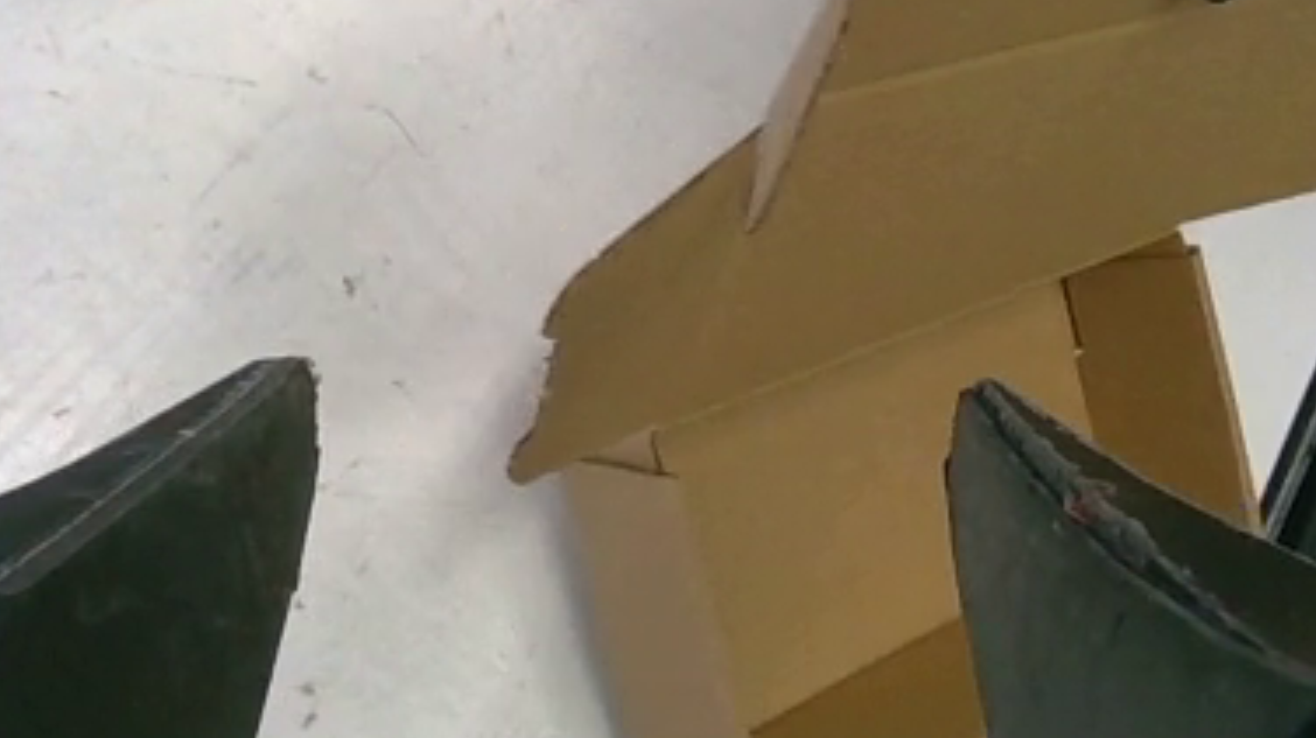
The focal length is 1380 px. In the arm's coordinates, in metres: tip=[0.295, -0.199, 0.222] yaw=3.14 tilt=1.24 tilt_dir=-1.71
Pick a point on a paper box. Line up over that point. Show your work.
Paper box: pixel (1009, 106)
Where the gripper would land: (328, 574)
Gap right in the image ≈ 0.089 m
Gap up in the image ≈ 0.072 m
Image right, in the arm's axes = (cos(yaw), sin(yaw)) = (cos(3.14), sin(3.14)) = (-1.000, 0.002)
Image up, in the arm's axes = (-sin(yaw), cos(yaw)) = (-0.002, -1.000)
Move = gap right × image right + gap up × image up = 0.089 × (-1.000, 0.002) + 0.072 × (-0.002, -1.000) = (-0.089, -0.072) m
Target = tip + move = (0.295, -0.199) + (-0.089, -0.072) = (0.206, -0.271) m
Length of the move = √((-0.089)² + (-0.072)²) = 0.114 m
Lined up to begin with (within 0.02 m)? 0.114 ≥ 0.02, so no
